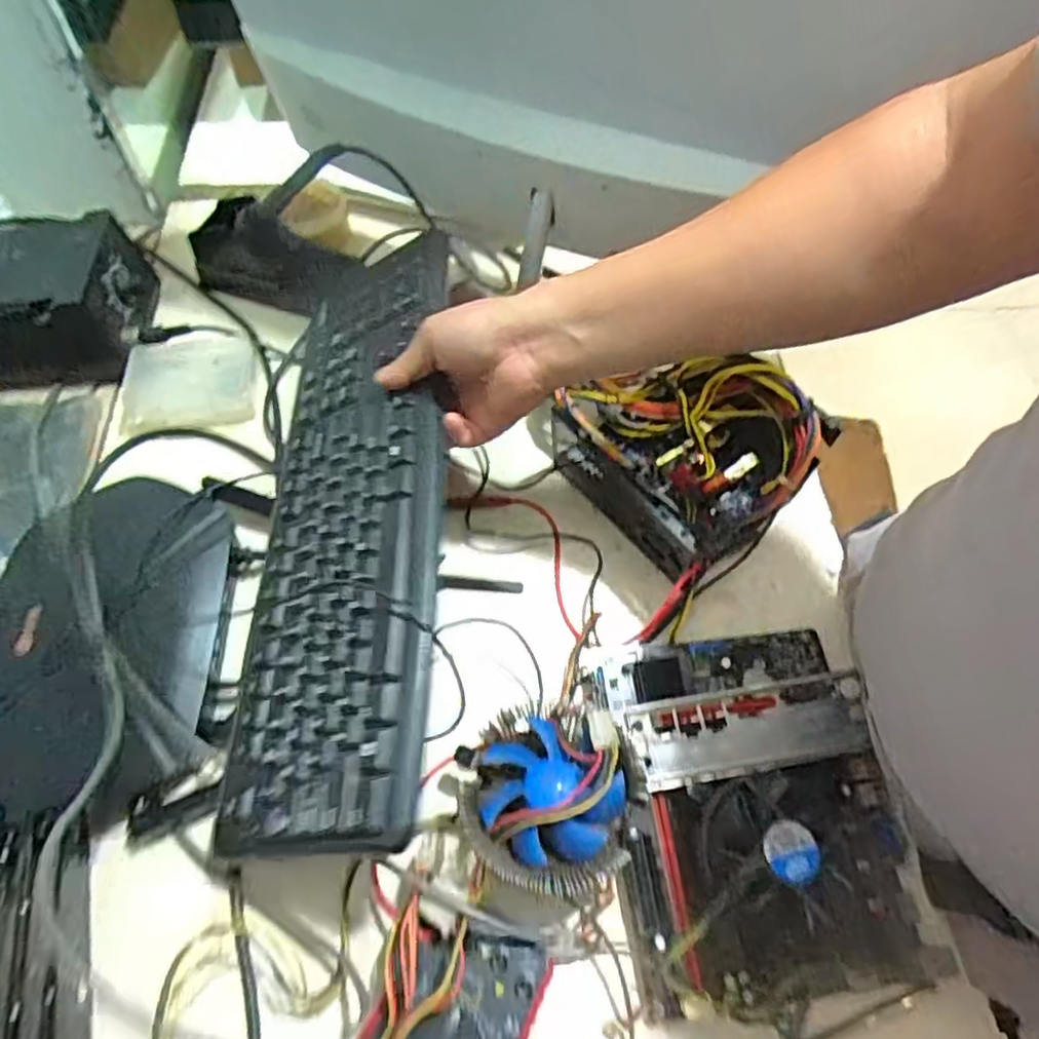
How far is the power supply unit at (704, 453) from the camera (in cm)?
54.1
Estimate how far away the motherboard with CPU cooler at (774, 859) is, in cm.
43.5
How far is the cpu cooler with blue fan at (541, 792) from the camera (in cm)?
42.5
